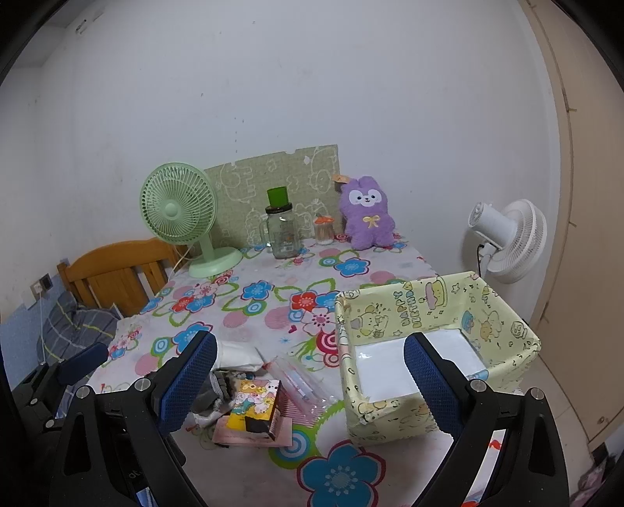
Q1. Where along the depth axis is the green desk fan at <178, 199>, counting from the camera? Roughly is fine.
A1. 19 inches

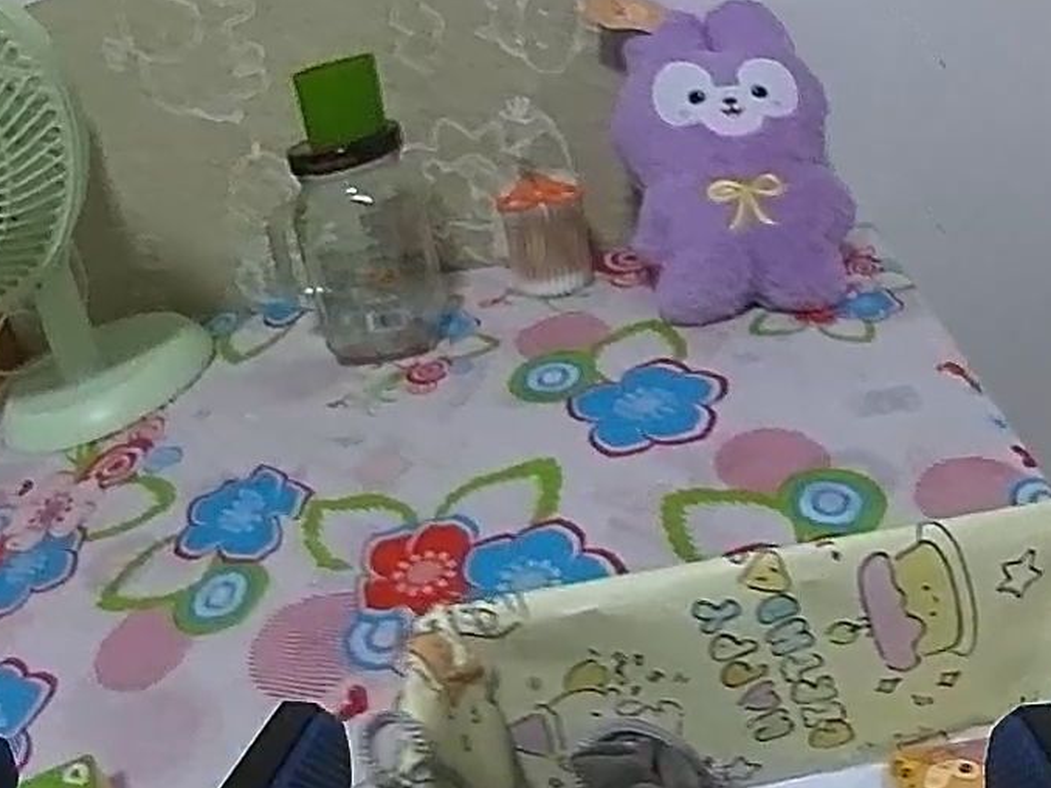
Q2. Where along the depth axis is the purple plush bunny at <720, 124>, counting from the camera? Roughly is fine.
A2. 22 inches

